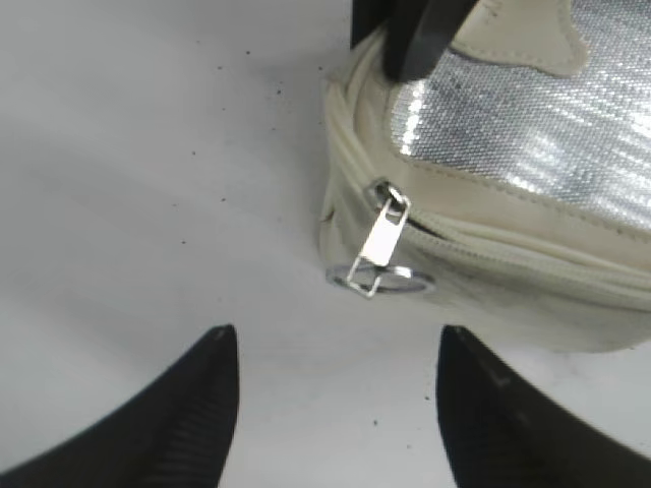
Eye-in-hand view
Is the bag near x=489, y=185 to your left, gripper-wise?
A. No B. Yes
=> A
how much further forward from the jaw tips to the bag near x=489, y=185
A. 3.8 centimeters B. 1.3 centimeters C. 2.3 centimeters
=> A
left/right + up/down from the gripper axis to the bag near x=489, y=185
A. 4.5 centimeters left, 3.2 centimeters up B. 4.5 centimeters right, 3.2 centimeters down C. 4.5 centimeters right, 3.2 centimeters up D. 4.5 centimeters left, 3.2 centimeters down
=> C
